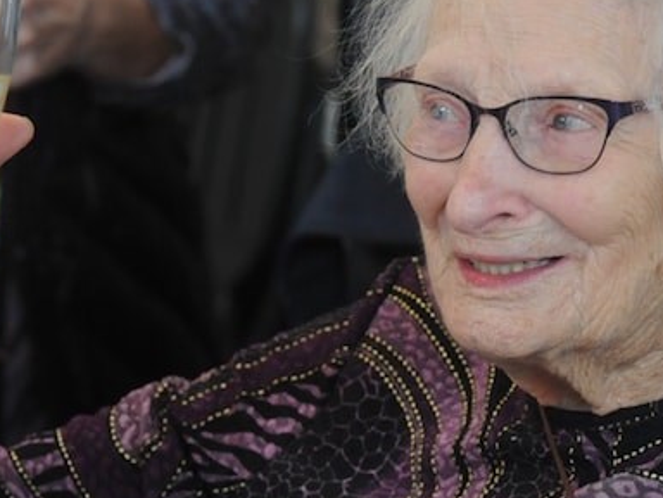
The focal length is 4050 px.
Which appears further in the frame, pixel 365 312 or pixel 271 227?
pixel 271 227

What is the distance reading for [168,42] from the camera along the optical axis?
496cm

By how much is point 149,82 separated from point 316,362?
49.3 inches

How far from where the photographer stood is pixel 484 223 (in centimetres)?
324

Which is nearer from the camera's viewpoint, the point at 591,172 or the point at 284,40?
the point at 591,172

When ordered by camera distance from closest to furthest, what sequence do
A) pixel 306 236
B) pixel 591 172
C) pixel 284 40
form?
pixel 591 172 → pixel 306 236 → pixel 284 40

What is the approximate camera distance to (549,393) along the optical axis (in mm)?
3510

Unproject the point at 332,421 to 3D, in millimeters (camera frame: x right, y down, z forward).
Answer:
(1, 155, 3657)

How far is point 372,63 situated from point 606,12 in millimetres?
541

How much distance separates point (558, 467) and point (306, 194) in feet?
12.7

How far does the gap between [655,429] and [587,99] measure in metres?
0.30

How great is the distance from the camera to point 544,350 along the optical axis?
10.7 feet

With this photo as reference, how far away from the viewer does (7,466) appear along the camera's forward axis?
3704mm

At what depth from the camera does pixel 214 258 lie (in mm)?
7119

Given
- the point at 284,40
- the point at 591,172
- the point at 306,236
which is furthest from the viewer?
the point at 284,40

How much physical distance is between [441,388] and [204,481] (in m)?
0.24

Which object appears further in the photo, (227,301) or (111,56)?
(227,301)

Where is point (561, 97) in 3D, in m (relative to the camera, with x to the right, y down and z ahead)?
(0.18, -0.12, 3.20)

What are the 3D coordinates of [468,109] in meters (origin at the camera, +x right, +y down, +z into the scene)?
(0.11, -0.11, 3.31)

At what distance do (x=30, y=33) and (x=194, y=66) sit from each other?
0.46 metres

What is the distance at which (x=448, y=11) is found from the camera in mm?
3427

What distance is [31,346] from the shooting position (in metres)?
4.84

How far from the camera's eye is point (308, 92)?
23.7ft
